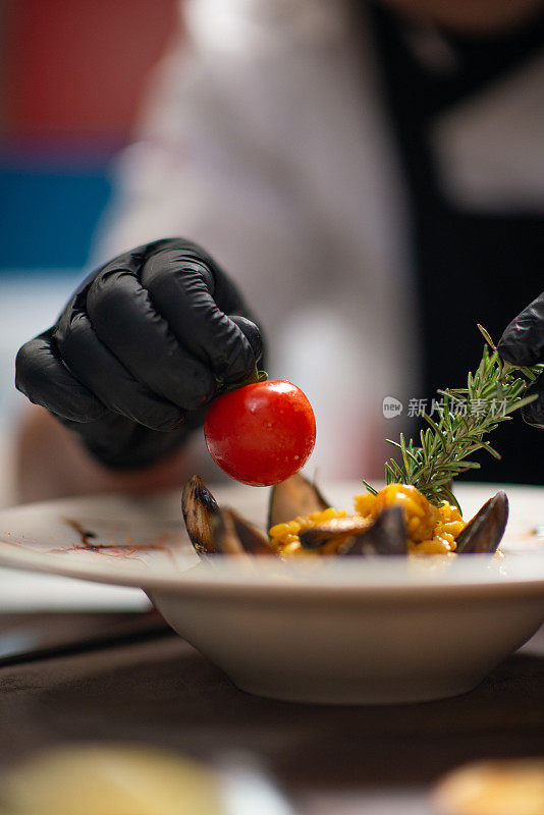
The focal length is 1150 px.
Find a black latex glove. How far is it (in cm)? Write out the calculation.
Location: (142, 352)
Edges: (60, 420), (227, 279)
Size in the image = √((227 - 60)² + (420 - 279)²) = 219 px
Physical size ≈ 8.7 cm
Distance from the camera = focal length × physical size / size in the image = 1150 × 8.7 / 219 = 45.7 cm
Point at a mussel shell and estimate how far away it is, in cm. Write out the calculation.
Location: (200, 514)
Edges: (194, 476), (205, 554)
Size in the image = √((205 - 194)² + (554 - 476)²) = 79 px
Physical size ≈ 3.0 cm
Distance from the camera = focal length × physical size / size in the image = 1150 × 3.0 / 79 = 43.7 cm
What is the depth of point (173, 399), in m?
0.449
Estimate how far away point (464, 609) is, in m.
0.387
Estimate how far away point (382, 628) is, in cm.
38.3
